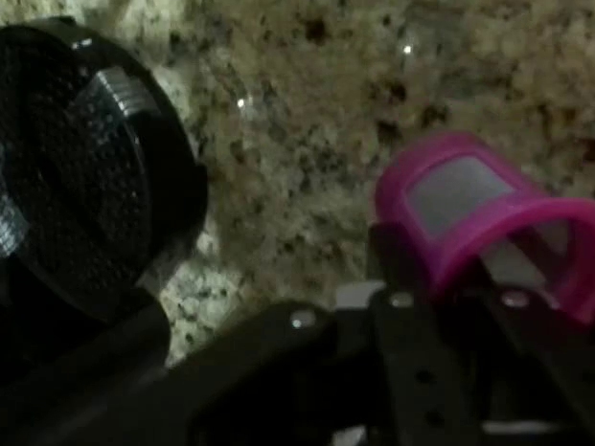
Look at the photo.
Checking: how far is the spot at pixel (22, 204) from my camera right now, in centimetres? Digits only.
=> 31.1
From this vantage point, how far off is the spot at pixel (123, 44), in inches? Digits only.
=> 11.3
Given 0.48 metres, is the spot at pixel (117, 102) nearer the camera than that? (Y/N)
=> Y
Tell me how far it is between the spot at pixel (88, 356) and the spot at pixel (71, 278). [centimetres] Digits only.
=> 3.6
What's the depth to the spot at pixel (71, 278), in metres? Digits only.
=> 0.311
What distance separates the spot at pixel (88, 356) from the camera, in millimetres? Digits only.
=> 299
